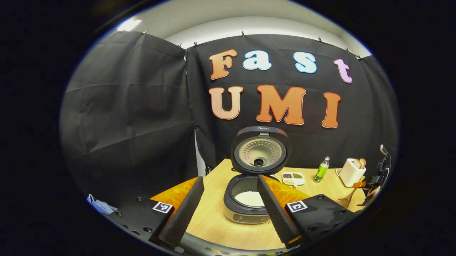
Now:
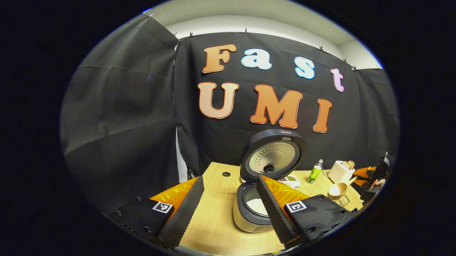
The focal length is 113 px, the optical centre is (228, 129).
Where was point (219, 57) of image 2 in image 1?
[223, 63]
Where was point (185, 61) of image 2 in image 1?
[195, 69]
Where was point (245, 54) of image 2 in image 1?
[245, 57]
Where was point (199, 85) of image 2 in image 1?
[210, 91]
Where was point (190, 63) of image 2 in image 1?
[200, 71]
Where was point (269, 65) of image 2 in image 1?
[269, 65]
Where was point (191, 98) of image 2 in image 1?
[205, 103]
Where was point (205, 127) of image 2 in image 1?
[218, 128]
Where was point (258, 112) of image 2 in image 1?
[262, 111]
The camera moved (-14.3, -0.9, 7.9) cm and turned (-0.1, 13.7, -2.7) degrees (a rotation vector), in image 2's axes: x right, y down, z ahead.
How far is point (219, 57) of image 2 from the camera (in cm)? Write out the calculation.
Match in image 1: (223, 63)
Lens distortion: too large to triangulate
Depth ≈ 76.2 cm
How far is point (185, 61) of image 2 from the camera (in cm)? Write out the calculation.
Match in image 1: (195, 69)
Lens distortion: too large to triangulate
Depth ≈ 80.8 cm
